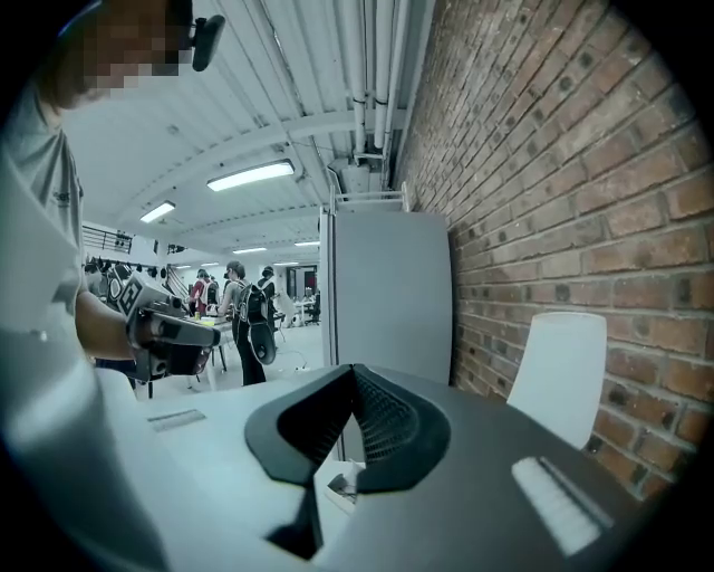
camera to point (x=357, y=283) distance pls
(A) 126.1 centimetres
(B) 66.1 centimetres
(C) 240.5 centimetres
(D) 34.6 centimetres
B
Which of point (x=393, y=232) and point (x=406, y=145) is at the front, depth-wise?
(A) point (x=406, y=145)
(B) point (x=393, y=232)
B
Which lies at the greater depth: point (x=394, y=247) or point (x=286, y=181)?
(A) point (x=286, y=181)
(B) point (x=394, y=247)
A
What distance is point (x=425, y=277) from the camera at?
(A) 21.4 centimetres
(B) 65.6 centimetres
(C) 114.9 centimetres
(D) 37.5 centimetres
B
